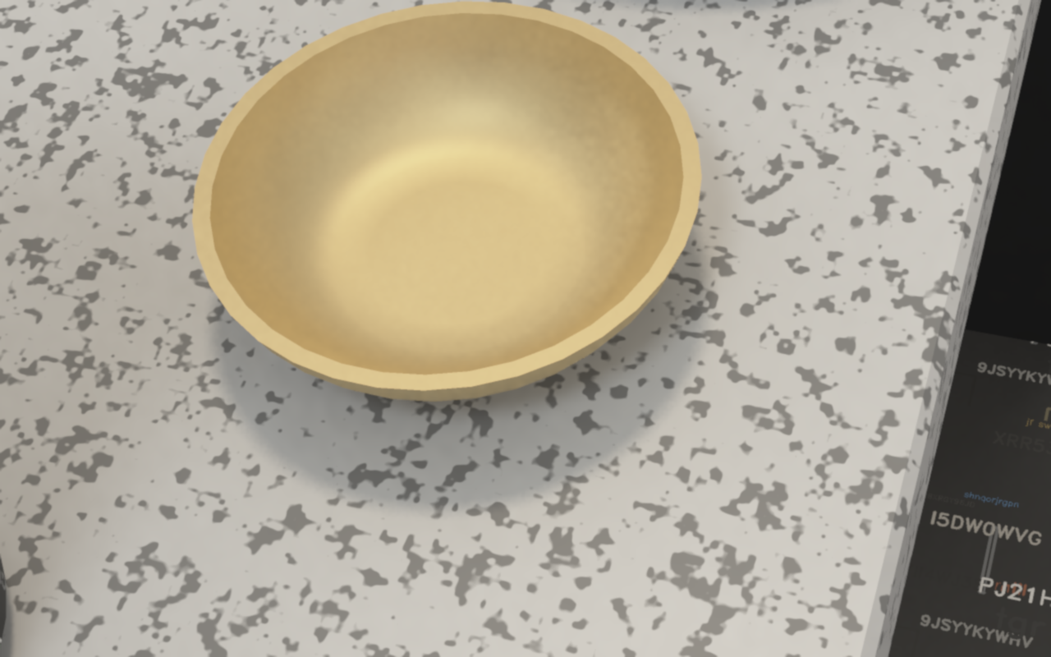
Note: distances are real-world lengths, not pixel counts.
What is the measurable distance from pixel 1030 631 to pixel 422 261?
86.2 centimetres

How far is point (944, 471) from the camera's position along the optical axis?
1.237 m

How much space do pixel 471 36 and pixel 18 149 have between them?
0.090 metres

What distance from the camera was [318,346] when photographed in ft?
1.185

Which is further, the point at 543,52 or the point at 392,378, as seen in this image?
the point at 543,52

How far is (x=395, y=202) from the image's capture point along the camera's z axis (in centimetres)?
38.6

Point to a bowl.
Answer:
[447,199]

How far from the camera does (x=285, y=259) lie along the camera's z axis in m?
0.376

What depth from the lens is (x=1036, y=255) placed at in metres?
1.224

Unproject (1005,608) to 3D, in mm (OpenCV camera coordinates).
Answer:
(260, 152, 1181)

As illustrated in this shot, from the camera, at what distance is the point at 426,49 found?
0.391 meters

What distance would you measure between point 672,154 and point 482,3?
0.049 metres

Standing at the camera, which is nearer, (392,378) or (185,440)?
(392,378)

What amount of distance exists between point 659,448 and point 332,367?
55 mm

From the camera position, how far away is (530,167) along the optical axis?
1.274 ft

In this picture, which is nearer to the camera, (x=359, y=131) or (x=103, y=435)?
(x=103, y=435)

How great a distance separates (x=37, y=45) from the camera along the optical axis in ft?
1.395

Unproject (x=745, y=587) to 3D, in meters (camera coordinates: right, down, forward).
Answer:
(0.034, 0.040, 0.337)
